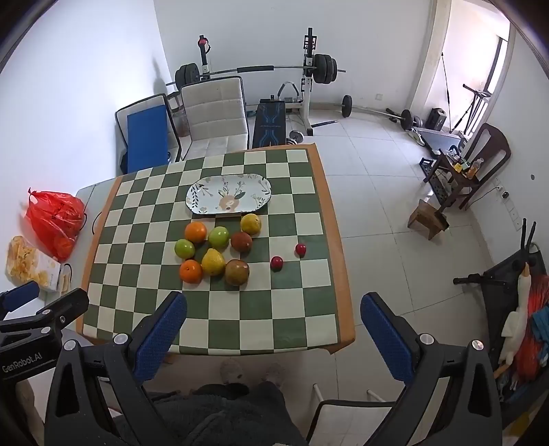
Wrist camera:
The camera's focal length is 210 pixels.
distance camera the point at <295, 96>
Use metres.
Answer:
about 2.06 meters
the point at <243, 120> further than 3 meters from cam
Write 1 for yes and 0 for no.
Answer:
0
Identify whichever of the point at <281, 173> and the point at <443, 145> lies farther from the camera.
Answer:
the point at <443, 145>
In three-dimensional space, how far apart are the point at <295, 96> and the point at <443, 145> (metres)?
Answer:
about 2.05 meters
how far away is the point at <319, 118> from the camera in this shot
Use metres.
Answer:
about 2.19 meters
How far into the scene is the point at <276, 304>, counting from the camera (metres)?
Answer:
about 0.50 meters
